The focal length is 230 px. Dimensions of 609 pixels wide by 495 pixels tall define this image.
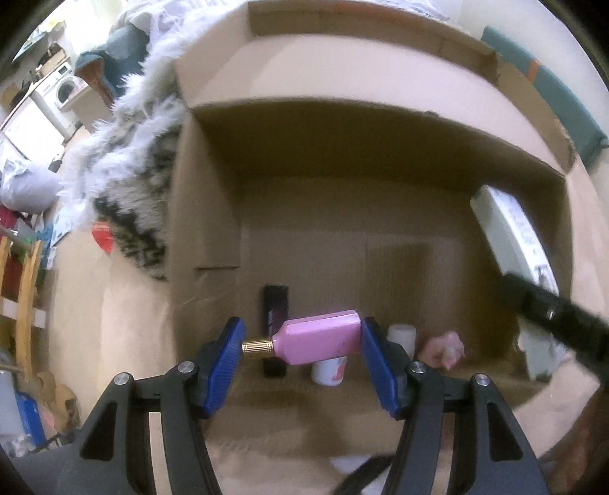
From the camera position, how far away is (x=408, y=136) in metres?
0.112

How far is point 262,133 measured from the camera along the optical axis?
0.119 metres

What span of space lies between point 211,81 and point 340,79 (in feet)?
0.251

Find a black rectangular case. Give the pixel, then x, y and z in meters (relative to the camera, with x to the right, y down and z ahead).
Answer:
(275, 305), at (-0.022, 0.036, 0.184)

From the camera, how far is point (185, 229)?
10.3 centimetres

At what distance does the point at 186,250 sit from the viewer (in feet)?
0.346

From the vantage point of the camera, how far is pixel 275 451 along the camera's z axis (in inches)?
3.80

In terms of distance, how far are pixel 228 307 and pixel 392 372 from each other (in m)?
0.132

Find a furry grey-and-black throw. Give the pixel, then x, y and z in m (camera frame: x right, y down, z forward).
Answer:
(129, 183), at (-0.153, -0.067, 0.158)

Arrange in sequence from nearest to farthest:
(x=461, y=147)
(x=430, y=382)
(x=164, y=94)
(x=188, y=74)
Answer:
1. (x=430, y=382)
2. (x=188, y=74)
3. (x=461, y=147)
4. (x=164, y=94)

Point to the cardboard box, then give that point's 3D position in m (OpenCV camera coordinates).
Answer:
[213,213], at (-0.055, -0.028, 0.135)

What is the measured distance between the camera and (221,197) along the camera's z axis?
0.147 metres

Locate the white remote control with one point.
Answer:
[513, 236]

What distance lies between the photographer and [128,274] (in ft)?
0.725

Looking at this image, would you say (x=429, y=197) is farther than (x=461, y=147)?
Yes

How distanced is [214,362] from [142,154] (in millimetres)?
179

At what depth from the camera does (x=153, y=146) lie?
5.76 inches

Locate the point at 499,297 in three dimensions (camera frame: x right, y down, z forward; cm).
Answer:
(21.4, 4.2, 18.7)

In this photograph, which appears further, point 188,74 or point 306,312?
point 306,312

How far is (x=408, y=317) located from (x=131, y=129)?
33.8cm

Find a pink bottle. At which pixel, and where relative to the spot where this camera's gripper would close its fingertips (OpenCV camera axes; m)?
(323, 337), offset (0.010, 0.003, -0.022)

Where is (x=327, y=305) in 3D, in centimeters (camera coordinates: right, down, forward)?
(2.1, 3.8, 19.3)

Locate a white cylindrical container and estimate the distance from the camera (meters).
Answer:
(400, 334), 0.172 meters
